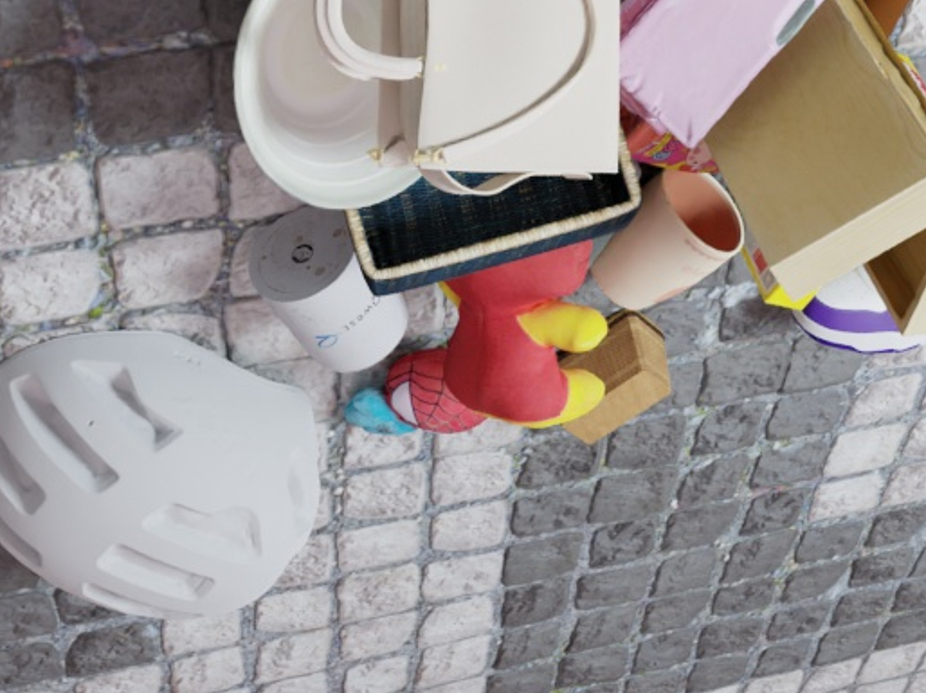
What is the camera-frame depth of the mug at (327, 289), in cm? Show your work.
Edges: (275, 218), (377, 364)
Physical size across the view ≈ 12.9 cm
Size in pixels = sqrt((377 - 275)^2 + (364 - 218)^2) = 178 px
Focal length ≈ 1650 px
Distance from the camera = focal length * physical size / size in pixels = 1650 * 12.9 / 178 = 119.6 cm
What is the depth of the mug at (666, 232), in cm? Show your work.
Edges: (597, 287), (726, 192)
Physical size across the view ≈ 12.5 cm
Size in pixels = sqrt((726 - 597)^2 + (287 - 192)^2) = 160 px
Distance from the camera = focal length * physical size / size in pixels = 1650 * 12.5 / 160 = 128.9 cm
